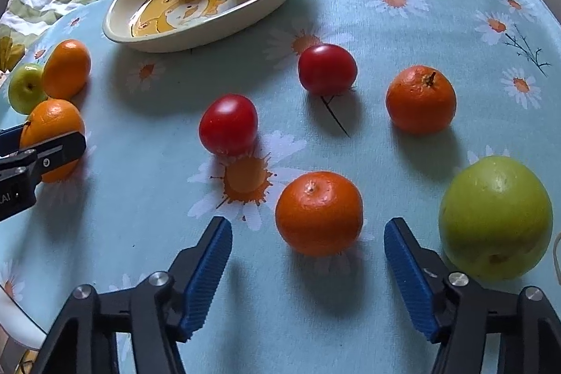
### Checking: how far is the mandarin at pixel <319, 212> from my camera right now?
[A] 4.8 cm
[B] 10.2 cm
[B] 10.2 cm

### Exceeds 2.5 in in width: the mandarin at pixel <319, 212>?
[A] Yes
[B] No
[B] No

